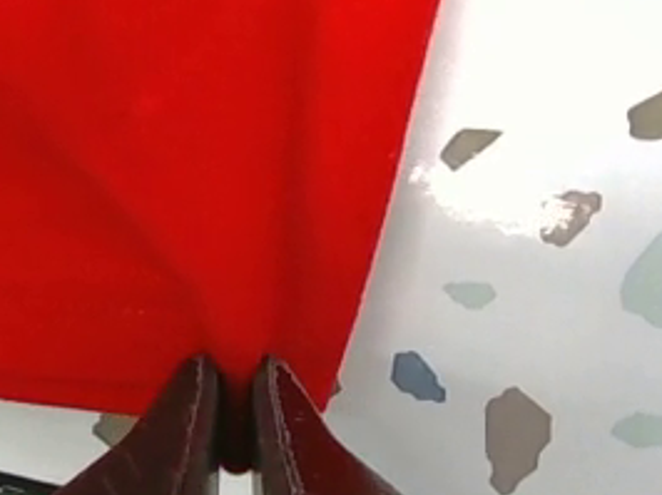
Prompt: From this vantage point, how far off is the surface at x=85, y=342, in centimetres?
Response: ~15.9 centimetres

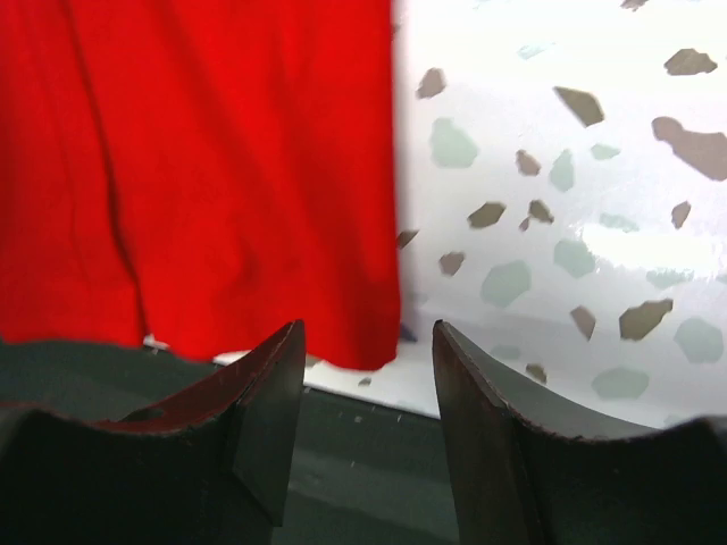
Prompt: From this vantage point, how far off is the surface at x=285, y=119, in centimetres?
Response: ~17.9 centimetres

